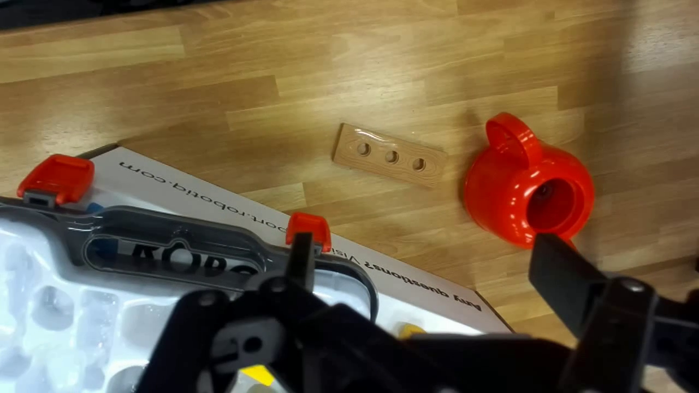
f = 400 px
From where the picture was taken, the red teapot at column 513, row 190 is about 366 millimetres away.
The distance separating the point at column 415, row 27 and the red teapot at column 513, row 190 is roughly 179 millimetres.
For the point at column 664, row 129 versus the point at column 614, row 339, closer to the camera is the point at column 614, row 339.
